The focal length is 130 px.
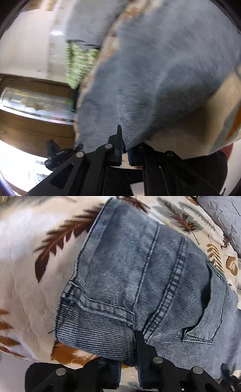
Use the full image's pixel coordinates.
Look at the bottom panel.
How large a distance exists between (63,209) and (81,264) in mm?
95

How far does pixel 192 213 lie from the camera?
1.028 ft

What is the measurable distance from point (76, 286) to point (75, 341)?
0.045 m

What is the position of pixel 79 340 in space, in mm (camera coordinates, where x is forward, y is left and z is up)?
(98, 34, -37)

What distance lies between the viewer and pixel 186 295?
15.7 cm

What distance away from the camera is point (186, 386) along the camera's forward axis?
0.059 metres

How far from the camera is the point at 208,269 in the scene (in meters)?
0.170

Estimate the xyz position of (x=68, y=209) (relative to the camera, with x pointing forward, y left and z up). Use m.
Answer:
(0.141, 0.072, 0.116)

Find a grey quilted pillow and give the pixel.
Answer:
(239, 211)

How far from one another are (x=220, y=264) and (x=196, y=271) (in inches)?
10.27

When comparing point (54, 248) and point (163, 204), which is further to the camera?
point (163, 204)

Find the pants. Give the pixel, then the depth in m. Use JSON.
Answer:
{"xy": [145, 290], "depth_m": 0.144}

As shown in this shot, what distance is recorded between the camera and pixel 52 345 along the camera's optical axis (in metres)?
0.116

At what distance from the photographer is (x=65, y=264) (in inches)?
5.00

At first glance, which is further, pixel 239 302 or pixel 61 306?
pixel 239 302

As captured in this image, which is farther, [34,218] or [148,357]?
[34,218]

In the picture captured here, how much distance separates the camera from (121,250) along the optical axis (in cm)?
13.8

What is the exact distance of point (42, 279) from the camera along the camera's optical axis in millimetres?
116

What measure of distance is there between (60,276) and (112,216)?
0.096 metres
